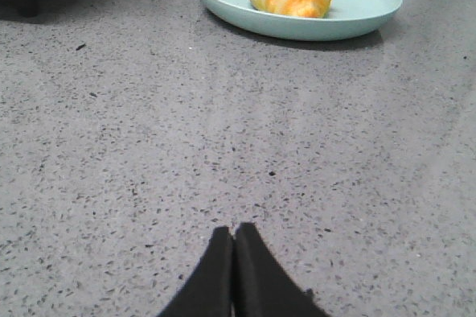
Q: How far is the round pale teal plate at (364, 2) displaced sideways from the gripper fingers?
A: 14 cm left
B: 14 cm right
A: B
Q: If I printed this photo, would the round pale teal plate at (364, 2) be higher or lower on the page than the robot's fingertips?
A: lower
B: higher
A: B
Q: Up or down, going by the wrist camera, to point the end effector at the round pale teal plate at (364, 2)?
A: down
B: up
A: B
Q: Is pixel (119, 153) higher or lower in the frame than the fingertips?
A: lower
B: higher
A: B
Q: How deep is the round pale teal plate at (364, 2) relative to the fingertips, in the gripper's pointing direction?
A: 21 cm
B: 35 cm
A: B
